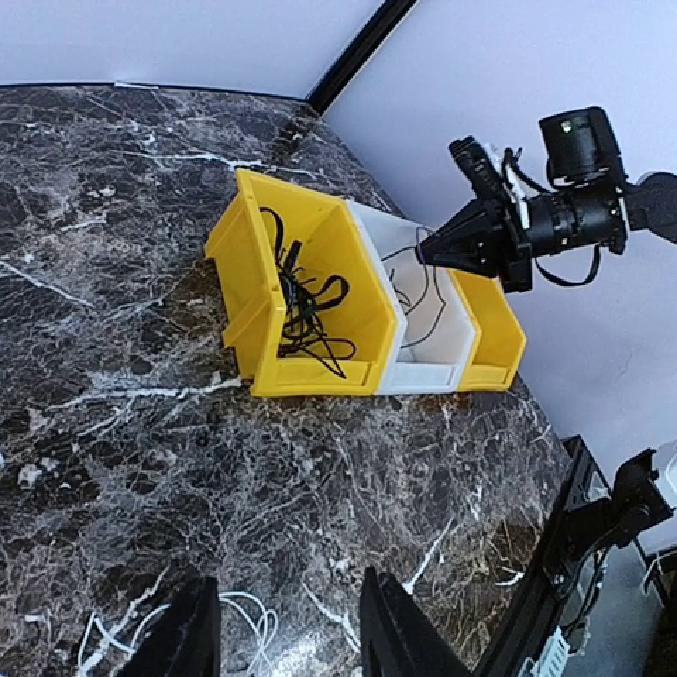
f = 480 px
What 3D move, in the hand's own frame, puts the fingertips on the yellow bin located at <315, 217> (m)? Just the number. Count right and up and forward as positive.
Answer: +0.028, +0.013, +0.386
